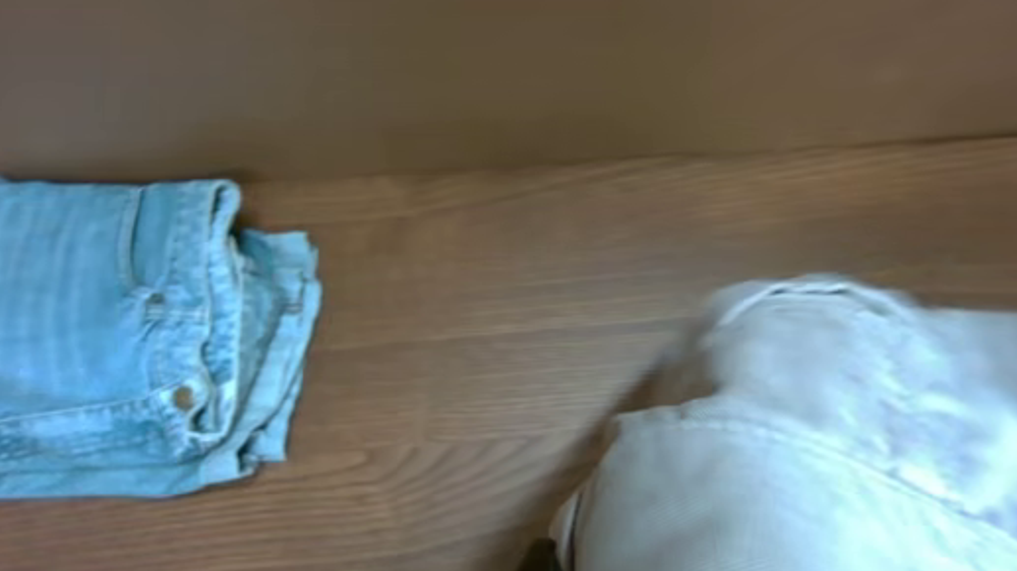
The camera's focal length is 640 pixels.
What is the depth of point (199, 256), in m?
0.49
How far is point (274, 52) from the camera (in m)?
0.42
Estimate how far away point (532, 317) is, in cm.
54.5
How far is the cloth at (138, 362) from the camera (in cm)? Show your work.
Actual size ≈ 24.6 cm
Endpoints: (138, 188), (138, 495)
Size in pixels = 495 - 188 = 307 px
Distance from the camera = focal length · actual size / size in pixels = 640 · 24.6 / 307 = 51.3 cm
